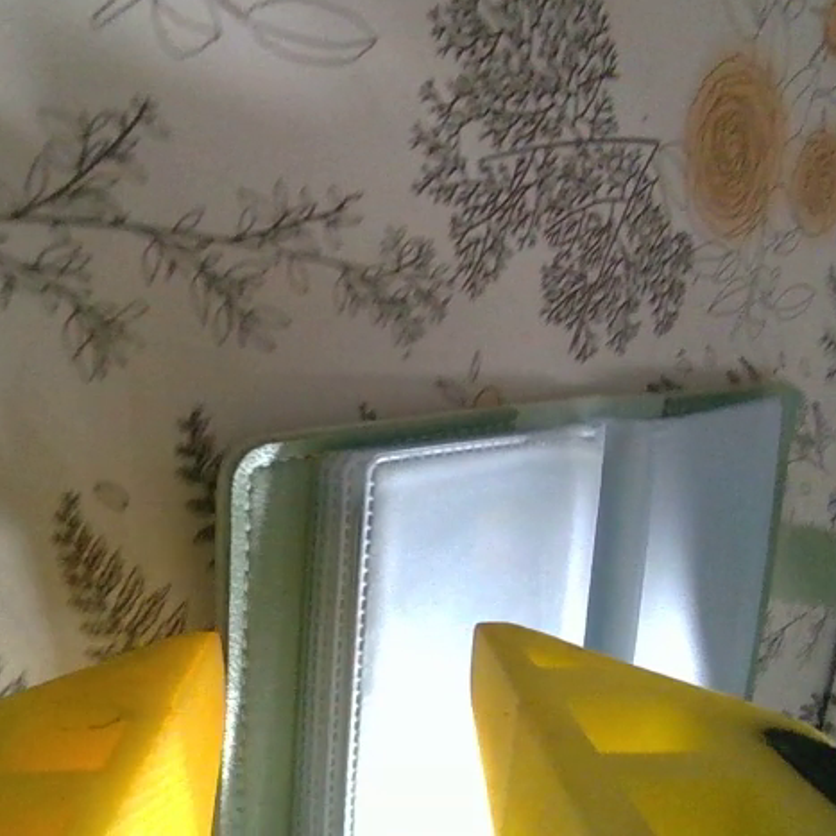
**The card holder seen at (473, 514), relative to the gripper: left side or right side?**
My answer: right.

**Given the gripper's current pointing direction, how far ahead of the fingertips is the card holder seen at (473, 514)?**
Something like 2.9 centimetres.

